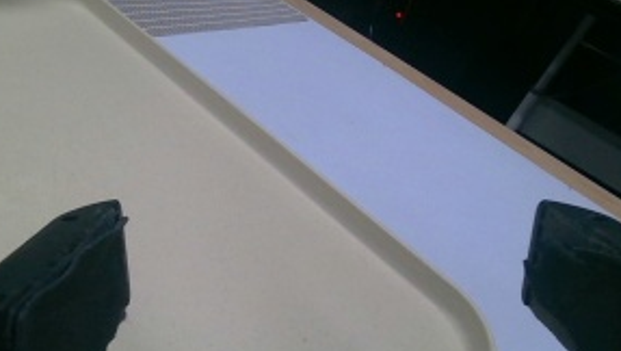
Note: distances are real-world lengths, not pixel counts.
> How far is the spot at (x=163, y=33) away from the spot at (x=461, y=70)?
62.0 inches
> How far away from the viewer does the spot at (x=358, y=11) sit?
72.9 inches
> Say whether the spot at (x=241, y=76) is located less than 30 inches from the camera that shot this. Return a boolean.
true
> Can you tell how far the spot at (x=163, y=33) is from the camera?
14.2 inches
